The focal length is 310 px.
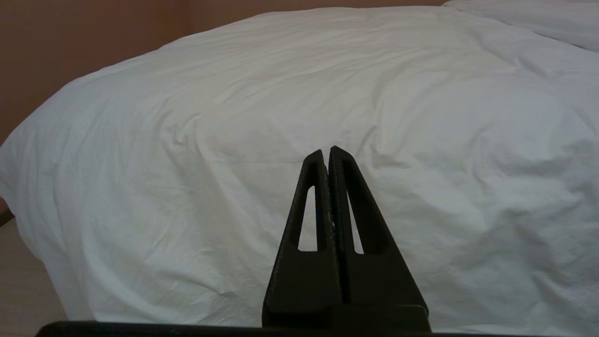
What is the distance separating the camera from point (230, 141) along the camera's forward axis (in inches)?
18.84

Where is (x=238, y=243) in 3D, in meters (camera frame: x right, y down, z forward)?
(-0.096, 0.109, 0.464)

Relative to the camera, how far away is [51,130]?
1.787 feet

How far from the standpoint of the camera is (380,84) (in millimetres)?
538

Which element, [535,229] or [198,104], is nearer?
[535,229]

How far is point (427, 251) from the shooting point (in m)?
0.433

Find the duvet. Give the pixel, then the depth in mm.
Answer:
[233, 117], 497 mm

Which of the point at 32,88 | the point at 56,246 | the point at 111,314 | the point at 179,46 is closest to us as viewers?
the point at 111,314

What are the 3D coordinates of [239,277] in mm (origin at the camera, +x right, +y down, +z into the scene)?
(-97, 164, 472)

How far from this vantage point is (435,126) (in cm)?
45.9

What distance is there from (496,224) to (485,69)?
1.145 ft

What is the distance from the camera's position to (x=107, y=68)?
2.347 feet

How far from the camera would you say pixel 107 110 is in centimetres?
53.0

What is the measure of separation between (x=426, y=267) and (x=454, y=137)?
19.4 centimetres

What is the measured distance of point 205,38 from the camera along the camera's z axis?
0.998 metres

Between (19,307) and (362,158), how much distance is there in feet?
3.525

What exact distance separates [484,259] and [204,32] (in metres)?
1.104

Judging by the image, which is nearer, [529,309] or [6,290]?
[529,309]
